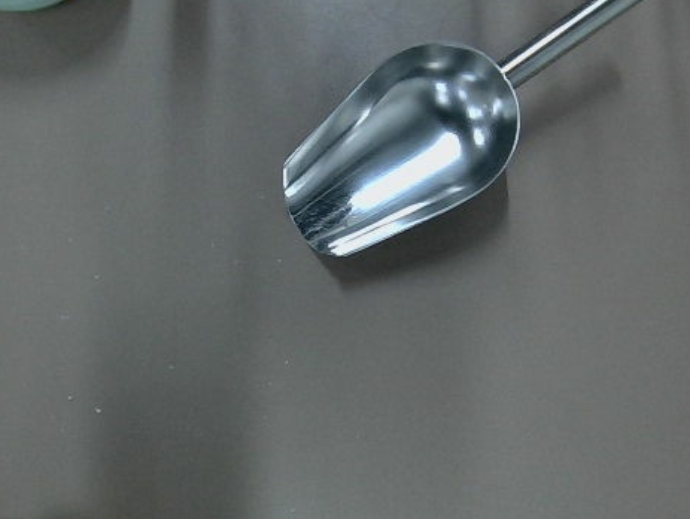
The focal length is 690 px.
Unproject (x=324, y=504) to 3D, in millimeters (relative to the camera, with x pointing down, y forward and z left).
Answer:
(144, 398, 12)

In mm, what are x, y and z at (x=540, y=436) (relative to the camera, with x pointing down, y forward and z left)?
(104, 406, -115)

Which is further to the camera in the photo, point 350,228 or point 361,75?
point 361,75

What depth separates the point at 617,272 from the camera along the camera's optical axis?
0.425 metres

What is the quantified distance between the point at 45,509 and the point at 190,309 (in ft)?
0.479

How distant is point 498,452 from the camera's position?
40.4 cm

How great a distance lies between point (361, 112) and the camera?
41.5 centimetres

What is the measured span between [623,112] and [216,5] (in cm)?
27.3

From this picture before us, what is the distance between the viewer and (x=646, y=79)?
17.74 inches

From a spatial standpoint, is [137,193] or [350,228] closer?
[350,228]

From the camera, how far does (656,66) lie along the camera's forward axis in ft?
1.485

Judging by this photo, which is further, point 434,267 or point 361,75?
point 361,75

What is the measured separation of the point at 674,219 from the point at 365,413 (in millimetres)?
223

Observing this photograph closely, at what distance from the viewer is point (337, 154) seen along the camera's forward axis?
0.414 meters

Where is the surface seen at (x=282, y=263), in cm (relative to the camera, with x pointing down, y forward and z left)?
(0.2, 42.8, 3.9)

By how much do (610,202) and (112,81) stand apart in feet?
1.075

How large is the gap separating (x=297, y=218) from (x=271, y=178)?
36 millimetres

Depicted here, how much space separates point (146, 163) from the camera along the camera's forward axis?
1.451 ft

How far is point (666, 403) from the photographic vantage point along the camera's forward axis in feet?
1.342

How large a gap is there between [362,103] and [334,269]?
10.1cm

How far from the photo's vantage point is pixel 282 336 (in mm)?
419
